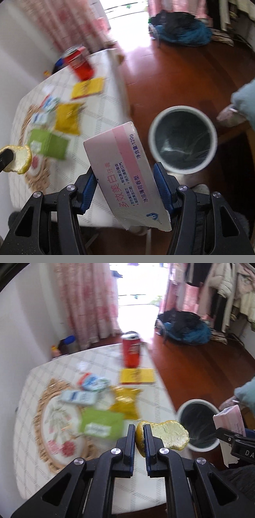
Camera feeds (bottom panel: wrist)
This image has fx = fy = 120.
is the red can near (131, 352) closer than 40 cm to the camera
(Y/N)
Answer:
Y
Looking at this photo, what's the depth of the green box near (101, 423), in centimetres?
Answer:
Around 23.3 cm.
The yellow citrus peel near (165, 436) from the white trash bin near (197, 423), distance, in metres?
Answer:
Roughly 0.576 m in a straight line.
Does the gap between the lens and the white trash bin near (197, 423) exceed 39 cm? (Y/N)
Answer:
Y
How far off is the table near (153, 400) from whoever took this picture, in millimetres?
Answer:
That's 321 mm.
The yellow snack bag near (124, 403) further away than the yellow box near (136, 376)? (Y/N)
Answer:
N
